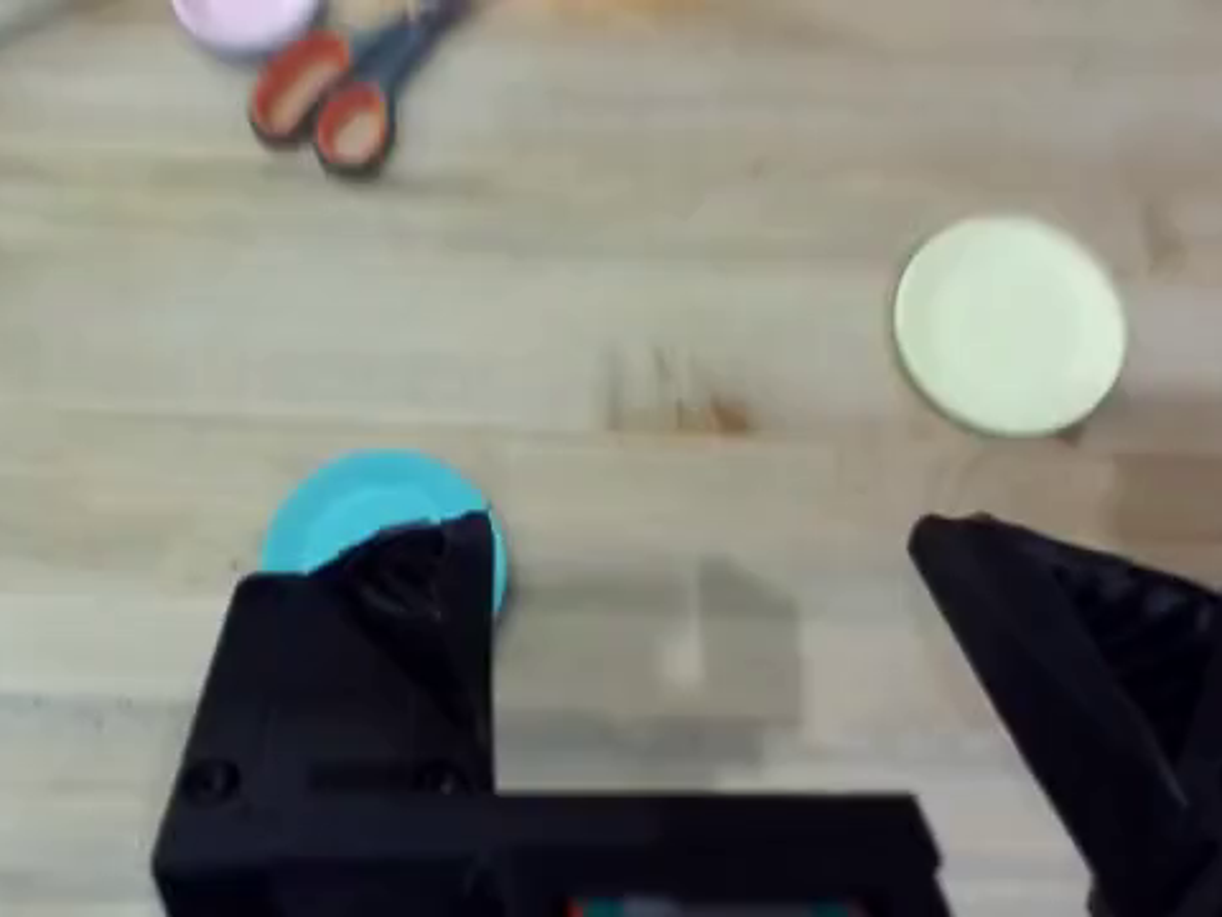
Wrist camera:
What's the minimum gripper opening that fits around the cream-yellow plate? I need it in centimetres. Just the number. 11.7
